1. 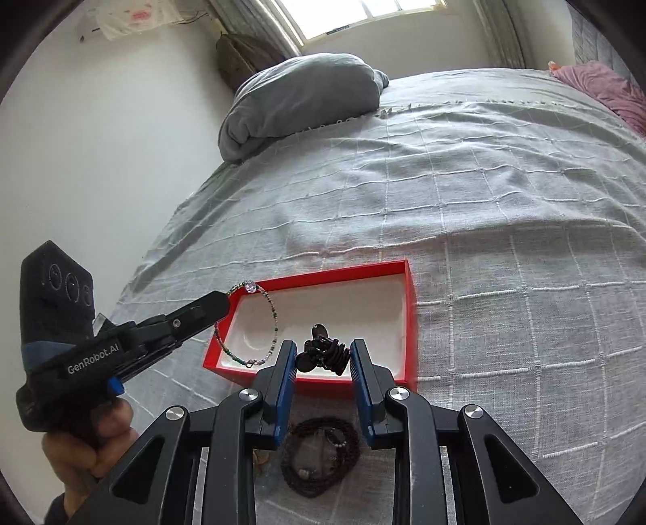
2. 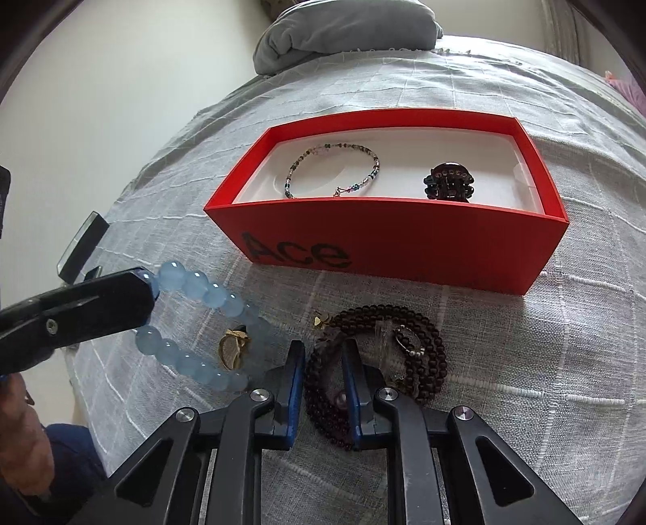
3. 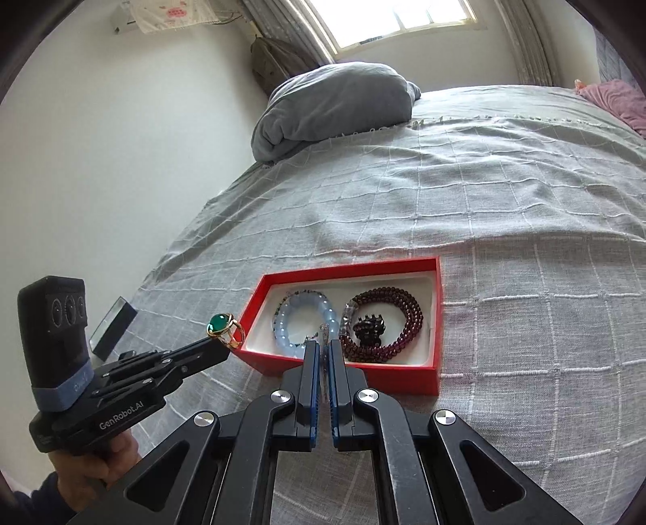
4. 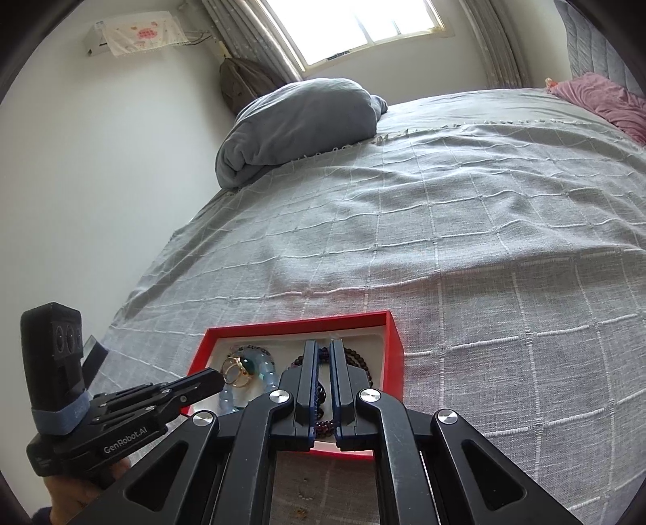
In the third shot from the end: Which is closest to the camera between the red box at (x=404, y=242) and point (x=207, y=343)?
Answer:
the red box at (x=404, y=242)
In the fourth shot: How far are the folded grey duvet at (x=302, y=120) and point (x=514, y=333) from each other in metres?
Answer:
approx. 0.717 m
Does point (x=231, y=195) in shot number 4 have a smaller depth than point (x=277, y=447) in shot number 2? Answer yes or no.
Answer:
no
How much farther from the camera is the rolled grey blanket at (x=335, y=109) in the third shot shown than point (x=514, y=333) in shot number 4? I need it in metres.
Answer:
0.461 m
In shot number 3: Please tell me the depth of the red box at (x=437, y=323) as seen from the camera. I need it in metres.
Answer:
approx. 0.142 m
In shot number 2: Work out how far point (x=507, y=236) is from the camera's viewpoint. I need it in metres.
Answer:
approx. 0.074 m
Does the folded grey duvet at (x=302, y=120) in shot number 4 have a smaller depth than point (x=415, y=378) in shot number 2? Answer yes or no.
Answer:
no
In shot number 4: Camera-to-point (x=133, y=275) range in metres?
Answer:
approx. 1.078 m
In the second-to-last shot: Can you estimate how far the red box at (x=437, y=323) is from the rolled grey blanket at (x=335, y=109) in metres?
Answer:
approx. 0.716 m
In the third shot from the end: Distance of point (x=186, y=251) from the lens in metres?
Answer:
approx. 0.215 m
